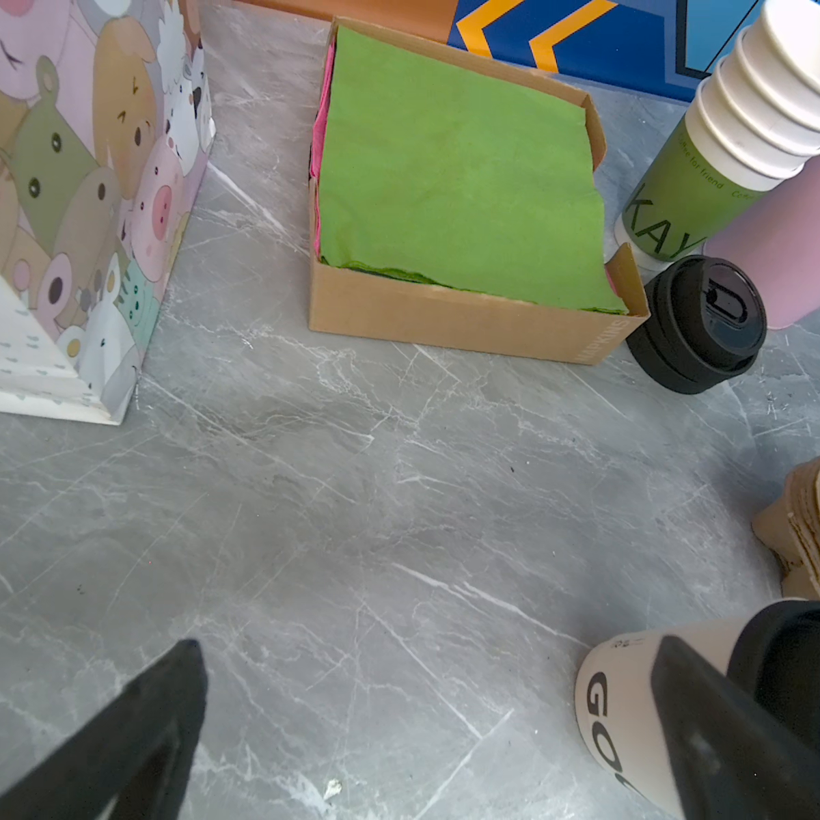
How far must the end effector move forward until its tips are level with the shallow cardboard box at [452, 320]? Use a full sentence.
The forward distance from the fingertips along the tool axis to the shallow cardboard box at [452, 320] is 20.3 centimetres.

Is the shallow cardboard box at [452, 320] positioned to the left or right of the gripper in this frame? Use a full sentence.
Horizontally, the shallow cardboard box at [452, 320] is offset from the gripper to the right.

